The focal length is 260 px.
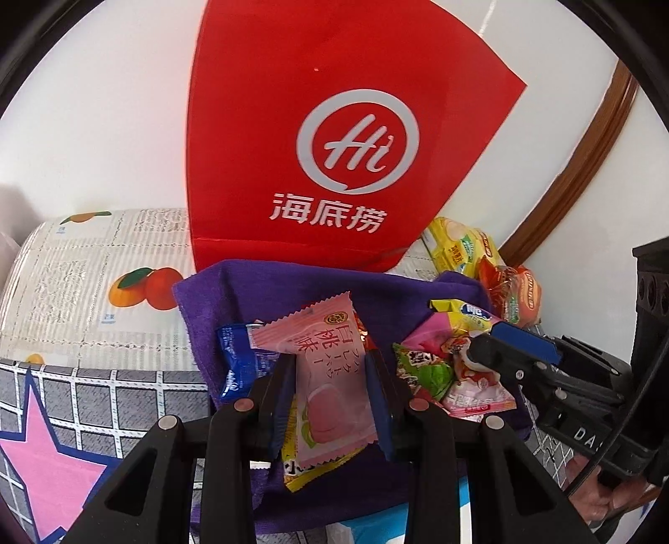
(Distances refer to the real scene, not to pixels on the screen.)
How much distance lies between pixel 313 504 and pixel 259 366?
113mm

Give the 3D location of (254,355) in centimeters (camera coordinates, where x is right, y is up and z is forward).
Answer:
(-4.8, -4.1, 15.7)

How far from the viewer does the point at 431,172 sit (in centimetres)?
17.8

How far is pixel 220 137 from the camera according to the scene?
12.5cm

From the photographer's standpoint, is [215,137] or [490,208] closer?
[215,137]

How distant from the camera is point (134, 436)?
0.126 metres

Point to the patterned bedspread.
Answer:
(103, 397)

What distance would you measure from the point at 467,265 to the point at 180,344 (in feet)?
1.185

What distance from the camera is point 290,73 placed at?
0.100 m

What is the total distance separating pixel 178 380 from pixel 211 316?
2.35 inches

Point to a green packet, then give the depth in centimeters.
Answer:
[418,369], 21.3 centimeters

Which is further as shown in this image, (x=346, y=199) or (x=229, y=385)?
(x=346, y=199)

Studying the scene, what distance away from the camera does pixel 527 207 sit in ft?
1.500

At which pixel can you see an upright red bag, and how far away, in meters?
(334, 124), 0.133 meters

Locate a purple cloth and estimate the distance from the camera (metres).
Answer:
(271, 288), 0.220 metres

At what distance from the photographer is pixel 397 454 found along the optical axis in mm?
64

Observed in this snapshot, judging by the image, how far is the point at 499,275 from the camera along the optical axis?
0.314 meters

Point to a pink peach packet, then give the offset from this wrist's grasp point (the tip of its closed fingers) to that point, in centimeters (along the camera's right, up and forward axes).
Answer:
(330, 376), offset (0.1, -0.1, -2.6)

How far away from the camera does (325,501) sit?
14.4 centimetres

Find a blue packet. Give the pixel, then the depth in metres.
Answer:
(233,359), 0.151 metres

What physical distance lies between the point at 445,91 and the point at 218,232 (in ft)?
0.660

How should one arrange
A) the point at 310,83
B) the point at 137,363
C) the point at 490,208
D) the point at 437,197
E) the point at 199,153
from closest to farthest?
the point at 310,83 < the point at 199,153 < the point at 137,363 < the point at 437,197 < the point at 490,208

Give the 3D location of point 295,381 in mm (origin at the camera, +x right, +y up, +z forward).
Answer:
(-14, -38, 104)
